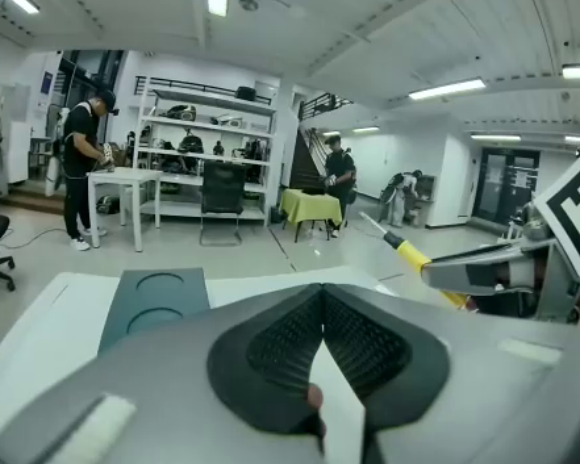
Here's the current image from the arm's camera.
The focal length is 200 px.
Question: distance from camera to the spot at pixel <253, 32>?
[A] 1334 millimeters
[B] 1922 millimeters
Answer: [B] 1922 millimeters

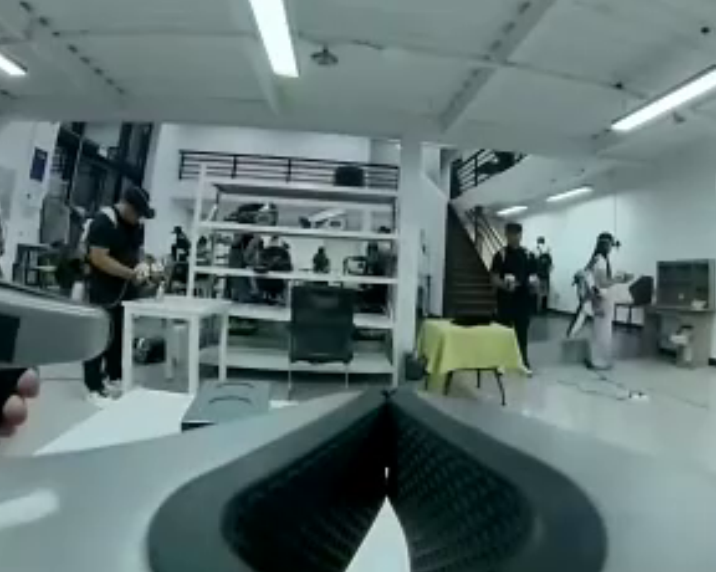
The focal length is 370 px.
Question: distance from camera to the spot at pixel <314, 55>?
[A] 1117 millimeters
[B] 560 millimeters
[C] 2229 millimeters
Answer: [C] 2229 millimeters

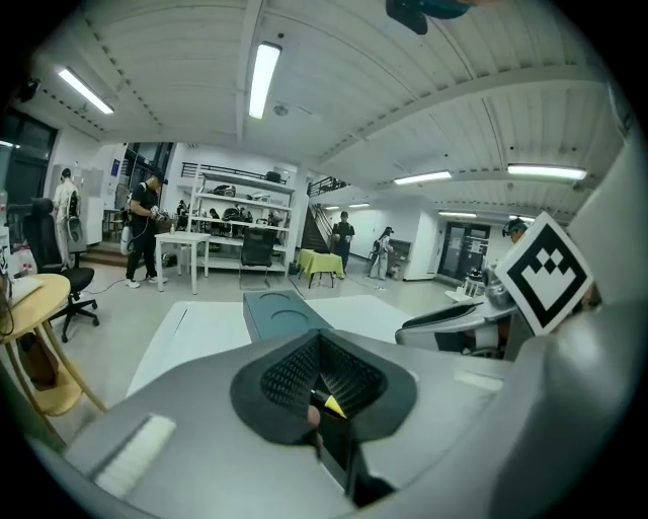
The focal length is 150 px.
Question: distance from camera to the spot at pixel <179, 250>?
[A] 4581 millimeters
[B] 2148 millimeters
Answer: [B] 2148 millimeters

